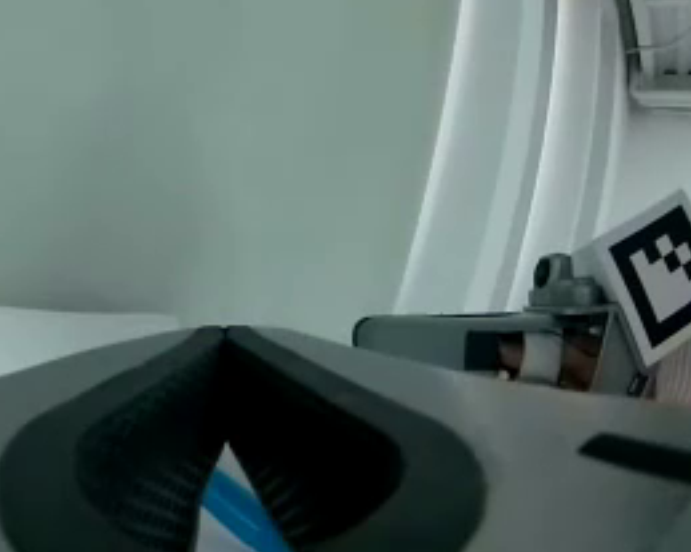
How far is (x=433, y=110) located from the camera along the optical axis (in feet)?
3.296

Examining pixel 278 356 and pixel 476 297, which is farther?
pixel 476 297

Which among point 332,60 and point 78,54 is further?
point 332,60

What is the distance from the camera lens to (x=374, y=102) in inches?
31.87

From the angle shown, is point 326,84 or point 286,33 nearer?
point 286,33

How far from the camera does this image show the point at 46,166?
37.9 cm

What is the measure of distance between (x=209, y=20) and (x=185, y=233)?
323 millimetres

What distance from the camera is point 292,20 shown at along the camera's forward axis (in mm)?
577

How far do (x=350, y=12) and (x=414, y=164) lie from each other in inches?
16.61

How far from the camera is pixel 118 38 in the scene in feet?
1.252

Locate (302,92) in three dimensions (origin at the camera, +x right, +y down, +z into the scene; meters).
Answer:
(-0.063, -0.313, 0.648)

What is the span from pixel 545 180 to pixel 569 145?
7.57 inches

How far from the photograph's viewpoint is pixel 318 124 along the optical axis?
2.302ft

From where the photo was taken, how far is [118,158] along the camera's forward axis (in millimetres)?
446

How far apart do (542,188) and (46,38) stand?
2005 millimetres

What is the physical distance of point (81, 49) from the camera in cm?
35.3

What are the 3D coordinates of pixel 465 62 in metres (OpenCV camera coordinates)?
(0.368, -0.568, 1.056)

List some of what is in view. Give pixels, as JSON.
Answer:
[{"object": "blue handle", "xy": [246, 518]}]
